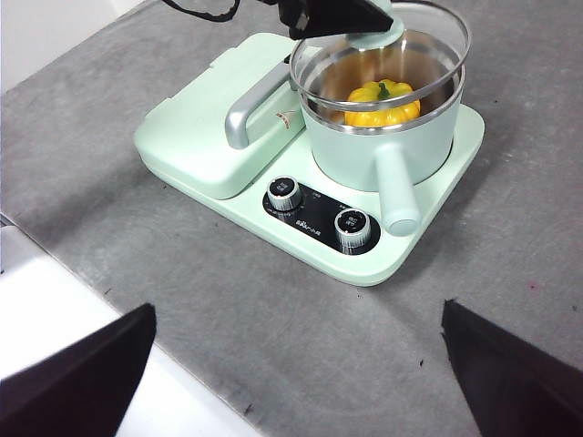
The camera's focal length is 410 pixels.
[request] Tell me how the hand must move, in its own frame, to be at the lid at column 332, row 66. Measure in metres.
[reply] right: 0.035 metres, then up: 0.064 metres, then forward: 0.350 metres
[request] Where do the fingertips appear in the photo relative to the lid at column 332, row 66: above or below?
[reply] below
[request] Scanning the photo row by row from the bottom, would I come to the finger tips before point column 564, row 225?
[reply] yes
